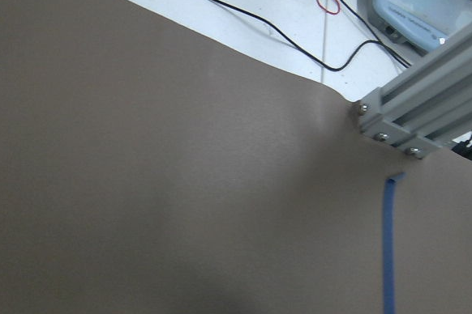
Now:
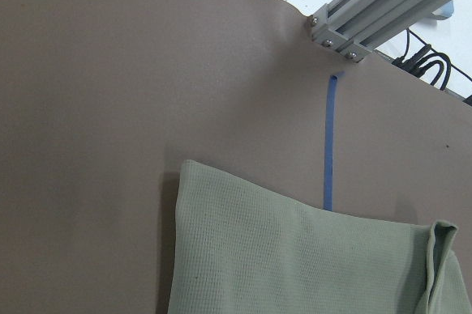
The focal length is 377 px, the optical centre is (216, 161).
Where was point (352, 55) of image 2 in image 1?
[414, 151]
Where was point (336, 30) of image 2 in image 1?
[394, 121]
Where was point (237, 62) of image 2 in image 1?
[260, 167]
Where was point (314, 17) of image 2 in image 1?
[362, 104]
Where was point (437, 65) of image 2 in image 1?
out of view
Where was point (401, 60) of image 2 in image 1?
[465, 144]
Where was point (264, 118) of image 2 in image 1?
[297, 245]
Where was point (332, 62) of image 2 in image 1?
[388, 160]
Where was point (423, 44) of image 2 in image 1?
out of view
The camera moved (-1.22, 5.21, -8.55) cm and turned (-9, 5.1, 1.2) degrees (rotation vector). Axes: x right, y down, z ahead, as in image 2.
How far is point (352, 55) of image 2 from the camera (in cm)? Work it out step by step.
Match in image 1: (414, 151)
Lens distortion: small
Without the rotation = (414, 151) rotated by (9, -5.1, -1.2) degrees = (375, 89)
Disparity in y = 89 - 55 = 34 px
Pixels from centre = 89 - 161 = -72 px
Depth = (focal length * move down - pixels from centre * move ahead) / disparity = (377 * 5.21 - (-72) * (-8.55)) / 34 = (1964.17 - 615.6) / 34 = 1348.57 / 34 = 39.7 cm
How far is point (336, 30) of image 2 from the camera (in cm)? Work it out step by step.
Match in image 1: (394, 121)
Lens distortion: small
Without the rotation = (394, 121) rotated by (9, -5.1, -1.2) degrees = (358, 59)
Disparity in y = 59 - 30 = 29 px
Pixels from centre = 59 - 161 = -102 px
Depth = (focal length * move down - pixels from centre * move ahead) / disparity = (377 * 5.21 - (-102) * (-8.55)) / 29 = (1964.17 - 872.1) / 29 = 1092.07 / 29 = 37.7 cm
